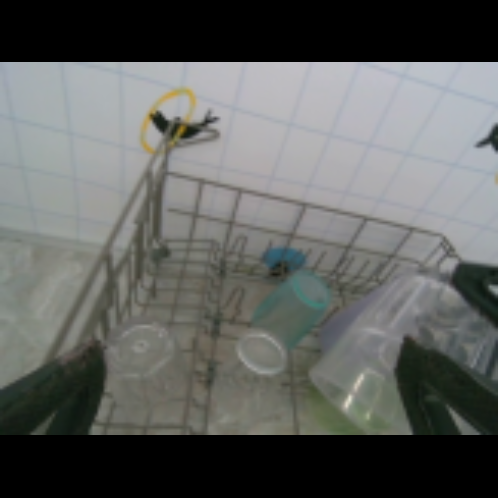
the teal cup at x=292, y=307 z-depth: 38 centimeters
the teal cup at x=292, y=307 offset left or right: 5 centimeters to the right
